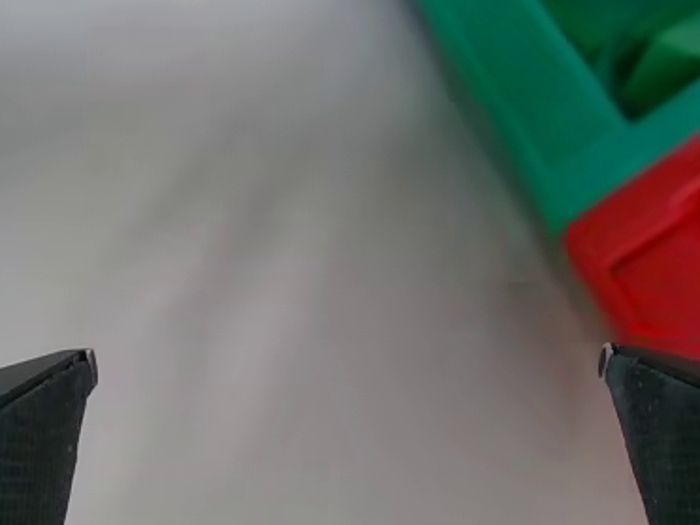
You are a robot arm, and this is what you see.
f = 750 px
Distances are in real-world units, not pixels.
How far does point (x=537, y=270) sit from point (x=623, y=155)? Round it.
5 centimetres
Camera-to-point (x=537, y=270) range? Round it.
22 centimetres
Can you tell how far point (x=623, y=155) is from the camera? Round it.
19 centimetres
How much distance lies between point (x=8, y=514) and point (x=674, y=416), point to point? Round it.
7 centimetres
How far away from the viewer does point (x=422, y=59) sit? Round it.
28 centimetres
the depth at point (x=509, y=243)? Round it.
23 centimetres
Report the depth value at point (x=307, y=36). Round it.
28 centimetres
